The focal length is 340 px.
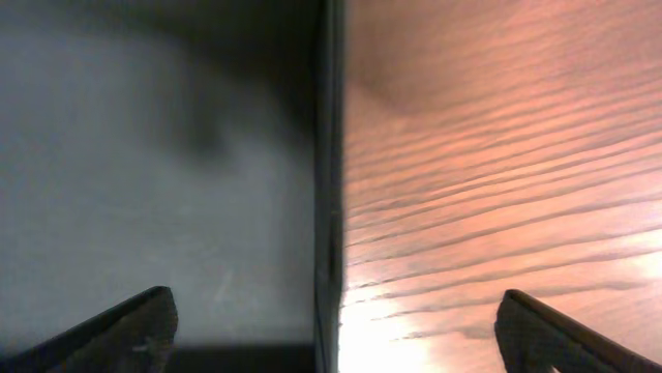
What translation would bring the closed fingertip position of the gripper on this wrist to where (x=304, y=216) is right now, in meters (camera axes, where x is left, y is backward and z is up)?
(0.013, -0.066, 0.020)

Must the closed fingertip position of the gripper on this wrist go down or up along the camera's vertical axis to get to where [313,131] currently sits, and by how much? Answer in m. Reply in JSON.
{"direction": "up", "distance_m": 0.059}

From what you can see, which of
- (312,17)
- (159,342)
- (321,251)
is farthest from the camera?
(321,251)

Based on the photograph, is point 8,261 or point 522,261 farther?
point 522,261

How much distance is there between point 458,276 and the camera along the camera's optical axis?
178mm

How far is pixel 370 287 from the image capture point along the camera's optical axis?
173 mm

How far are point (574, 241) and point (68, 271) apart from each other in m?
0.256

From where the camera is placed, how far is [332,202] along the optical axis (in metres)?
0.162

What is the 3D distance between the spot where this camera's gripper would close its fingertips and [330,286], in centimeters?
7.7

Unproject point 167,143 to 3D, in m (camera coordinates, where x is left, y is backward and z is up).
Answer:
(0.074, -0.148, 0.019)

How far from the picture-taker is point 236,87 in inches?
5.81

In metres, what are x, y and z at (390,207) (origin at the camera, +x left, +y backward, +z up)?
(-0.028, -0.166, -0.010)

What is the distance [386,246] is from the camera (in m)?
0.170

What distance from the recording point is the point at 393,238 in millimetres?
170

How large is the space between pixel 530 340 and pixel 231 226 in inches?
4.92

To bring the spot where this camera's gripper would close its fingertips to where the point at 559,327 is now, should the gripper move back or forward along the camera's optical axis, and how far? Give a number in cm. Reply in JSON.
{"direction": "back", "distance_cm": 2.5}

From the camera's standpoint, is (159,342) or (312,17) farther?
(312,17)

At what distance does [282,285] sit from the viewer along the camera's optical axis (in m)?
0.167

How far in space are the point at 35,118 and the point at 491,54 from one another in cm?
20.5

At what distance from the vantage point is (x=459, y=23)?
154mm

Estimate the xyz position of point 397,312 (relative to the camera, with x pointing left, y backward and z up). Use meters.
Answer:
(-0.034, -0.177, -0.066)

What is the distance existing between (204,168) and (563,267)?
0.643ft

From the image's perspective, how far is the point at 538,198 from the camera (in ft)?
0.574

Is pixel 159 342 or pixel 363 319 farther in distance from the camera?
pixel 363 319

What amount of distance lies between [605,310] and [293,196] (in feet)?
0.632

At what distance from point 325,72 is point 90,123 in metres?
0.104

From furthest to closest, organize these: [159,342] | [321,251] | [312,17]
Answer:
[321,251] > [312,17] > [159,342]
